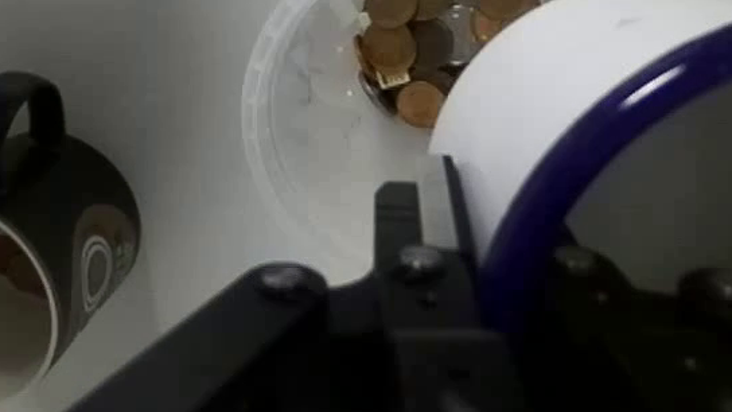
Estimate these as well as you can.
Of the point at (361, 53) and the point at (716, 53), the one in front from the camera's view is the point at (716, 53).
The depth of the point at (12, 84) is 0.337 meters.
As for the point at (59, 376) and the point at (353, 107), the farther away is the point at (59, 376).
